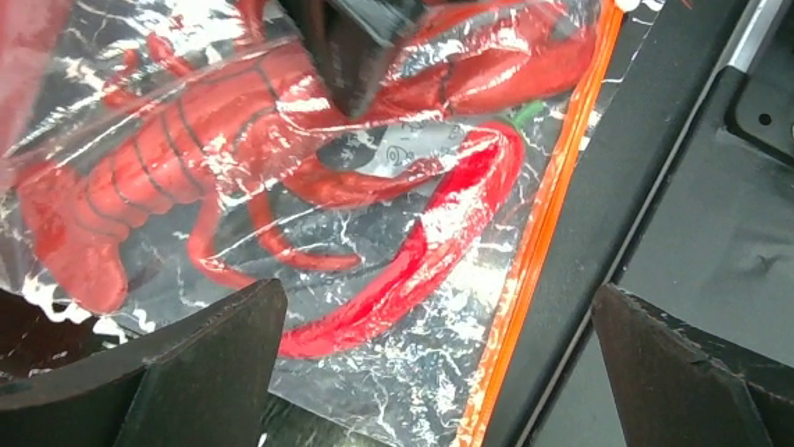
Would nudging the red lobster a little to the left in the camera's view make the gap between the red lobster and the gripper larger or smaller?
larger

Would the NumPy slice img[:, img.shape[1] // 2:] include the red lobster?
no

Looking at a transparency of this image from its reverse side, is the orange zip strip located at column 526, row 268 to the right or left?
left

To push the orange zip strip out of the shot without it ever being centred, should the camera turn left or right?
left

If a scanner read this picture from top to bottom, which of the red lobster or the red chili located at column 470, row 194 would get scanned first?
the red lobster

